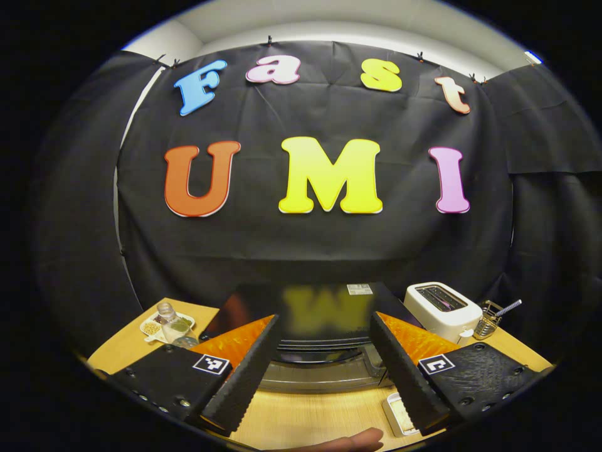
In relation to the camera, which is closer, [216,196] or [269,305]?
[269,305]

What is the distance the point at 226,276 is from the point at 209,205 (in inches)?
10.86

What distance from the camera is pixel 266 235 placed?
0.635 m

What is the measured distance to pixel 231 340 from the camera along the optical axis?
0.098m

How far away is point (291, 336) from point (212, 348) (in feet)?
0.572

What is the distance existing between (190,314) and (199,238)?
287 mm

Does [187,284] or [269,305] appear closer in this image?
[269,305]

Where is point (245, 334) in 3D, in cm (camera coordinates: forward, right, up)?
(10.7, -3.8, -7.8)

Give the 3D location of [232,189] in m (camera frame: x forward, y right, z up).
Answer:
(0.623, -0.226, 0.135)

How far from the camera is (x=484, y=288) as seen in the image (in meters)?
0.599

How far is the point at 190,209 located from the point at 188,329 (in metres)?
0.480

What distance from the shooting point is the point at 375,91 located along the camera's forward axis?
589 millimetres

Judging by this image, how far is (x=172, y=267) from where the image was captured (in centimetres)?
62.8

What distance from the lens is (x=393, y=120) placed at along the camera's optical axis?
0.596 m

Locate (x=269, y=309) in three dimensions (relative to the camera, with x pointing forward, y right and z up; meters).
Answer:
(0.305, -0.056, -0.156)

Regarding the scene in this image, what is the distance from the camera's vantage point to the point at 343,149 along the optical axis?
24.44 inches

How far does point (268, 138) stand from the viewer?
0.617m

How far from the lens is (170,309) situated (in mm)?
246

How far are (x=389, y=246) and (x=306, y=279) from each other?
304 mm

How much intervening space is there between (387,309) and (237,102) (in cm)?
84.3
